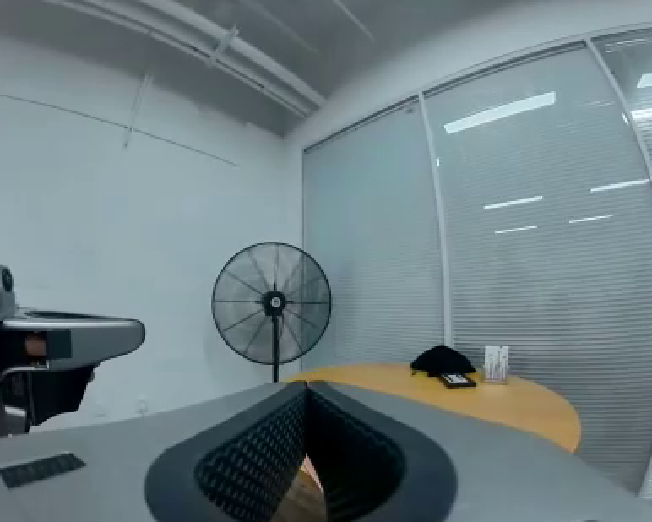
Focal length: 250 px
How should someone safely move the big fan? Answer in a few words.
Switch it off, hold the stand
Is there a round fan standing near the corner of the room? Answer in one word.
Yes
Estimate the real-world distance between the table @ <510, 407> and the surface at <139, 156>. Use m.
2.13 meters
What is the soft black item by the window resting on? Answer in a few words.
The yellow-orange tabletop
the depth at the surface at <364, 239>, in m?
Roughly 1.60 meters.
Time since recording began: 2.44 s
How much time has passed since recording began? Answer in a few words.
2.44 s
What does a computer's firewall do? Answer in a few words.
Filters network traffic
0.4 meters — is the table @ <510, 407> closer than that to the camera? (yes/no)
no
